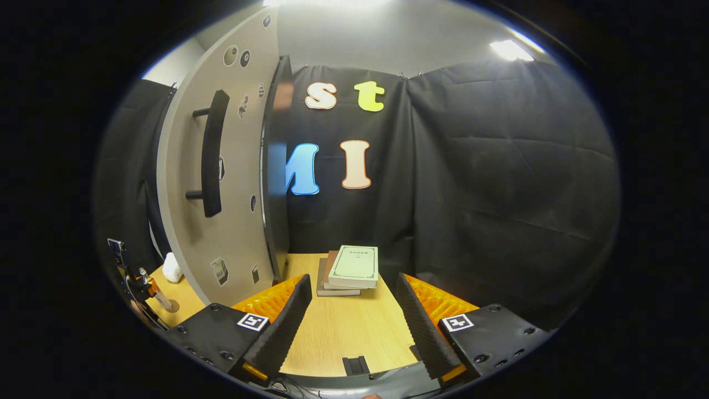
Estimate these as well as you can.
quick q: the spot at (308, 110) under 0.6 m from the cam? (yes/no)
no
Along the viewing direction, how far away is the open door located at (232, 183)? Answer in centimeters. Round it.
26 cm, roughly.
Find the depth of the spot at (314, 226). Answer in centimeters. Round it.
The camera is 94 cm from the spot at (314, 226).
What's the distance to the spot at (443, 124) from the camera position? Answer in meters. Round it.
Approximately 0.69 m.
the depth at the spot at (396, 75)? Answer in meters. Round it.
Approximately 0.88 m.
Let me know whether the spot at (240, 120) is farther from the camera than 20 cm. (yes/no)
yes
